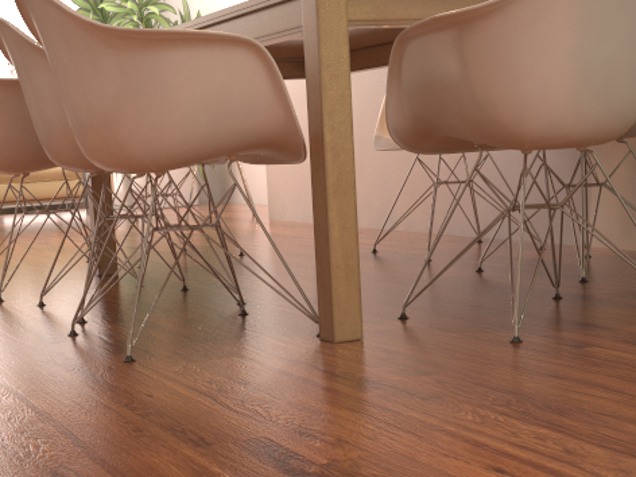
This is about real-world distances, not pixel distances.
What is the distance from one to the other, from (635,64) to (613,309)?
0.64 metres

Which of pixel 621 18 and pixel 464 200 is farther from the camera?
pixel 464 200

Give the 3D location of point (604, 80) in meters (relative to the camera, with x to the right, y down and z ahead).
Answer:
(0.62, -0.34, 2.66)

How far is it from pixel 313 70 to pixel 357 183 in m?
3.57

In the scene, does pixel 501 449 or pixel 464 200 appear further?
pixel 464 200

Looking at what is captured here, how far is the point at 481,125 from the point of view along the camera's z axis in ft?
8.97

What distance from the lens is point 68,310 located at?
11.7 feet

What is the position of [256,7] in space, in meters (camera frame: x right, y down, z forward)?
(-0.15, -0.56, 2.95)

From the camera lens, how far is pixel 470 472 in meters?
1.62

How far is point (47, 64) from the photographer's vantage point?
328 cm

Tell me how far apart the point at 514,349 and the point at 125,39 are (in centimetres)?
106

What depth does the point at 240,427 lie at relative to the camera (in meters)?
1.94

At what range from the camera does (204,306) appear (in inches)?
137

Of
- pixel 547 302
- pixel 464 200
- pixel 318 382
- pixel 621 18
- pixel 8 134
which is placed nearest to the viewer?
pixel 318 382

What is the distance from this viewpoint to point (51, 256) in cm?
552

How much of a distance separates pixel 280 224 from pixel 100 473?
5.17 metres

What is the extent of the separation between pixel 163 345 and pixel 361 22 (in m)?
0.88

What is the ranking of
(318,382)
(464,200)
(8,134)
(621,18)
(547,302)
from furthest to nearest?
(464,200), (8,134), (547,302), (621,18), (318,382)

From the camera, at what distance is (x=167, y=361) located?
2.59 meters

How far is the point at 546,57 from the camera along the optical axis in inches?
103

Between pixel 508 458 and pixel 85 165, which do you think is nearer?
pixel 508 458

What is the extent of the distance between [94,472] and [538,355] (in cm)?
108

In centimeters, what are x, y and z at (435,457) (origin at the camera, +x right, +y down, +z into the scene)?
(17, 32, 170)
